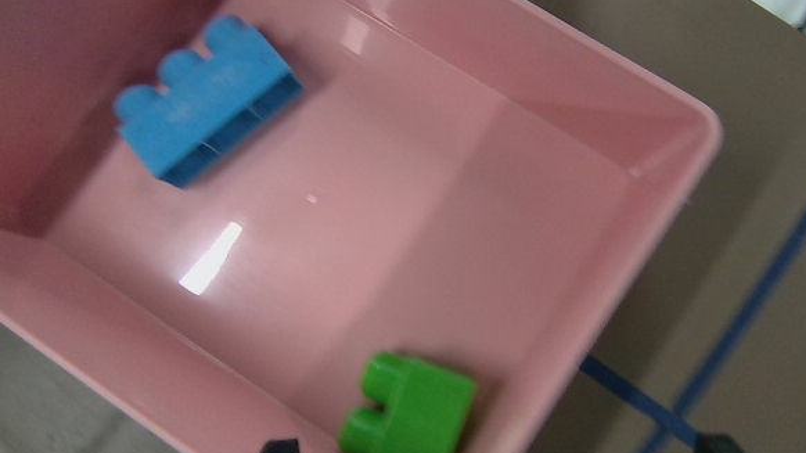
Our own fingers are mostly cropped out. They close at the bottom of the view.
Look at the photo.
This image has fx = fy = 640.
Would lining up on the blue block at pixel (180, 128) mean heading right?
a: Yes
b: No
b: No
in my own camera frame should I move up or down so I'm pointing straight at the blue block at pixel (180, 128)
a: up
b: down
a: up
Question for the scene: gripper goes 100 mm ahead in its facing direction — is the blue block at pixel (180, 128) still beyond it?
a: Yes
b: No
a: Yes
